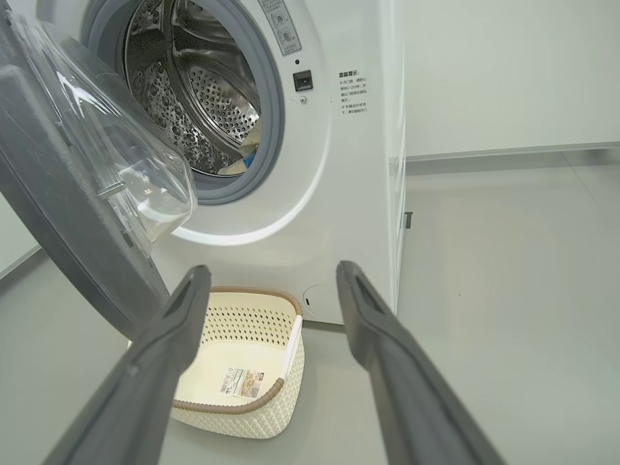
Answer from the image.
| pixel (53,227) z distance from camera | 7 inches |
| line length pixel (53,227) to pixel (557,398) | 26 inches |
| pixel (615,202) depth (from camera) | 32 inches |
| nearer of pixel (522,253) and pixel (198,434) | pixel (198,434) |
